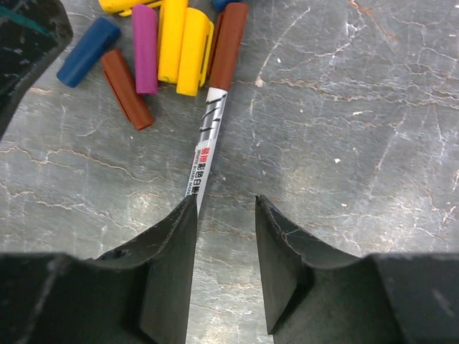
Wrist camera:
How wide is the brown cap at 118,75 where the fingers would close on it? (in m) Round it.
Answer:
About 0.01 m.
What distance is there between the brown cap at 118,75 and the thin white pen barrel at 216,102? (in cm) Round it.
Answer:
About 5 cm.
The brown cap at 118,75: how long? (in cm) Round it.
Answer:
About 4 cm.
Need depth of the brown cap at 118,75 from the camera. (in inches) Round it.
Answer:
About 6 in.
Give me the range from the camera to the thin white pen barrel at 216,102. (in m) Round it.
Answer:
About 0.14 m.
